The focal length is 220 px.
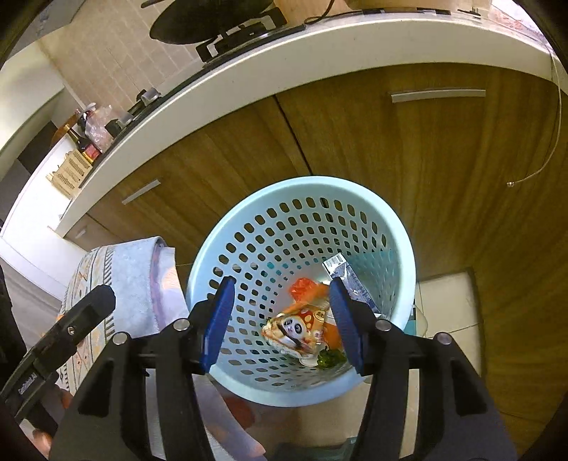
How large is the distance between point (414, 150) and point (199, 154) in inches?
12.14

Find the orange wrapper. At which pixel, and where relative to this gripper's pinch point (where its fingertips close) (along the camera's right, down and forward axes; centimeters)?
[298,327], offset (2.2, 11.5, 18.7)

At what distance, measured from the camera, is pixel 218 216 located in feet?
1.354

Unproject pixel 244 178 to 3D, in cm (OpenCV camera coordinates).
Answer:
(-5.9, -8.1, 32.8)

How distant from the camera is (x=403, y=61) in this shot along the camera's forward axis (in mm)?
143

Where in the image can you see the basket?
(393, 227)

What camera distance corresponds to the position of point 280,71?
0.174m

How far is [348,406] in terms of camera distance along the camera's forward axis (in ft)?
1.730

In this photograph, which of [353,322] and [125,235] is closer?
[353,322]

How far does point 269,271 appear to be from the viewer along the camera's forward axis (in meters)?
0.390

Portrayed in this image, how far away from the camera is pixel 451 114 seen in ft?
0.621

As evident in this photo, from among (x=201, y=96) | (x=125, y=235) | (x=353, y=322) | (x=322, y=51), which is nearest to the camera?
(x=353, y=322)

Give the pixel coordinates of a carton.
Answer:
[349, 284]

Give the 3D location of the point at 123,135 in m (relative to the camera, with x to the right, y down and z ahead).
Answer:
(-0.321, -0.191, 0.320)

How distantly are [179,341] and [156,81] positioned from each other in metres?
0.986

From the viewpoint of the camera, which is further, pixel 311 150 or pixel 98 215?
pixel 98 215

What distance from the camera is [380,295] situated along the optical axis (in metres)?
0.304

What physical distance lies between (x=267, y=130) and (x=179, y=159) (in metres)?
0.144

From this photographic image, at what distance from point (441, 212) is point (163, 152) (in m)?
0.504

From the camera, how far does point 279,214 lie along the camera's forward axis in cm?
32.8
